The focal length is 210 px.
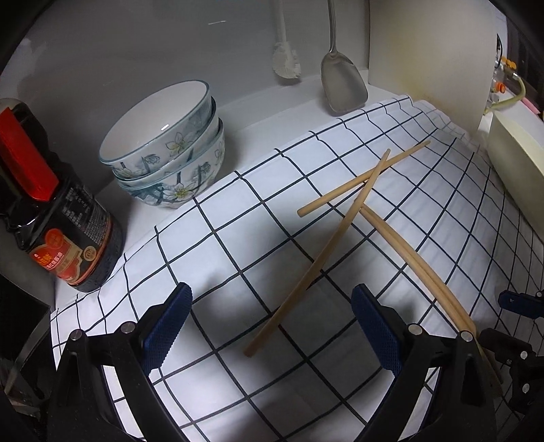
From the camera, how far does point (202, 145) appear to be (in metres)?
0.15

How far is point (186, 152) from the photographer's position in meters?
0.14

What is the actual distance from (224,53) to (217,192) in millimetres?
194

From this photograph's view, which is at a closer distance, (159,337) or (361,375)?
(159,337)

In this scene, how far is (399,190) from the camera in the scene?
17.8cm

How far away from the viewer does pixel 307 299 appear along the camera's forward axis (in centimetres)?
13.5

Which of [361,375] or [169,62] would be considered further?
[169,62]

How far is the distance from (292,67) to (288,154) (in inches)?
6.88

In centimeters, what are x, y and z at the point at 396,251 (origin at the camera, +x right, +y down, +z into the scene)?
(9.9, 1.9, 14.4)

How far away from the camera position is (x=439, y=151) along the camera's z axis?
0.679ft

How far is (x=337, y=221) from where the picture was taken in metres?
0.17

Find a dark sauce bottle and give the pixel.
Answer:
(68,238)

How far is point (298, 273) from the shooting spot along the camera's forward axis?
0.483 feet

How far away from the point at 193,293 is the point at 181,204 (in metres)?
0.09

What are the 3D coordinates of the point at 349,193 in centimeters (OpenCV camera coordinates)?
(7.1, -3.1, 18.2)

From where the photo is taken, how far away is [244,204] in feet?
0.57

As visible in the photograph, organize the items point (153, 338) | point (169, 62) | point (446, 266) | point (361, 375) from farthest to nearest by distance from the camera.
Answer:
point (169, 62) > point (446, 266) > point (361, 375) > point (153, 338)

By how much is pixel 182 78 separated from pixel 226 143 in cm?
11.2
